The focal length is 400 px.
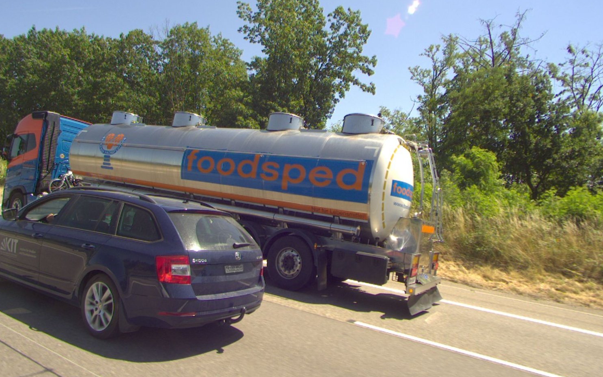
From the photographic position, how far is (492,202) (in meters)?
19.1

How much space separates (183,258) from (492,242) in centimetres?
1314

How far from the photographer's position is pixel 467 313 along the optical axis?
7.17m

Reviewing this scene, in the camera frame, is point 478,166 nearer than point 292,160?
No

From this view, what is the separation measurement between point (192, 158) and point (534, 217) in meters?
12.9

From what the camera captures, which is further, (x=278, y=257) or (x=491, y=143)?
(x=491, y=143)

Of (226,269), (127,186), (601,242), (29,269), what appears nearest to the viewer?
(226,269)

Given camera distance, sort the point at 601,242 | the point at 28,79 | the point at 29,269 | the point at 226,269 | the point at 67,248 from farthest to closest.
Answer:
1. the point at 28,79
2. the point at 601,242
3. the point at 29,269
4. the point at 67,248
5. the point at 226,269

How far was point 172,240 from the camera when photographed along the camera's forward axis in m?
3.61

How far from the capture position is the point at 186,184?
380 inches

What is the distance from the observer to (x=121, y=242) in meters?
3.88

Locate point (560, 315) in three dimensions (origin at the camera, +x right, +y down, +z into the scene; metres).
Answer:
(6.00, 2.85, 9.35)

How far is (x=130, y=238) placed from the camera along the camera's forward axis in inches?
157

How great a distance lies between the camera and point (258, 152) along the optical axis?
8714 millimetres

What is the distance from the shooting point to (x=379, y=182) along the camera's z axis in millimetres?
7254

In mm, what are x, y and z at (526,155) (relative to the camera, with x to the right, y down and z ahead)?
(13922, -1925, 25511)

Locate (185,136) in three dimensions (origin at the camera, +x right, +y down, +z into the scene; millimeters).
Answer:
(-2961, -1251, 10140)

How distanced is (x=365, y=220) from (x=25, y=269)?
5336 mm

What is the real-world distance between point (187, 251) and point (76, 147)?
37.8 ft

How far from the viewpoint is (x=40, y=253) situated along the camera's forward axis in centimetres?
445

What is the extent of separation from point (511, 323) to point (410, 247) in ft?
7.77

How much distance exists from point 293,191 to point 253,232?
186 inches

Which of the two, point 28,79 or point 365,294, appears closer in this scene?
point 365,294
